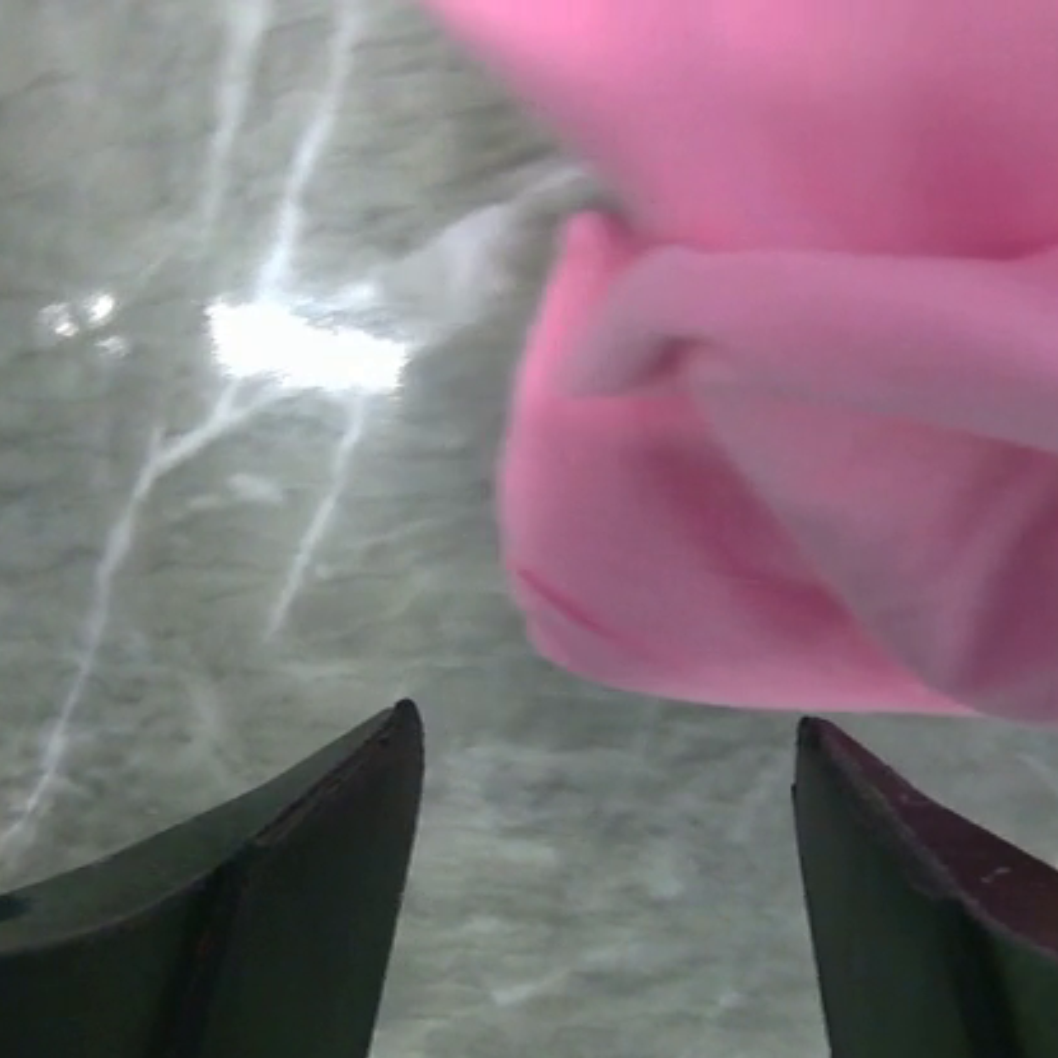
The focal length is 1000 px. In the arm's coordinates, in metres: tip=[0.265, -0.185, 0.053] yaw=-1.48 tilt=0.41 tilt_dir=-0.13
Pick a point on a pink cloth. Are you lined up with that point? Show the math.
Pink cloth: at (995, 367)
Going straight down, the gripper lands at: (596, 617)
Error right in the picture ≈ 0.058 m
Error up in the picture ≈ 0.050 m
Picture right, in the arm's axes = (cos(yaw), sin(yaw)) = (cos(-1.48), sin(-1.48)) = (0.091, -0.996)
Picture up, in the arm's axes = (-sin(yaw), cos(yaw)) = (0.996, 0.091)
Move = error right × picture right + error up × picture up = 0.058 × (0.091, -0.996) + 0.050 × (0.996, 0.091) = (0.055, -0.053) m
Target = tip + move = (0.265, -0.185) + (0.055, -0.053) = (0.320, -0.238) m
Distance to move = √(0.055² + (-0.053)²) = 0.076 m
Lined up (within 0.02 m)? 0.076 ≥ 0.02, so no
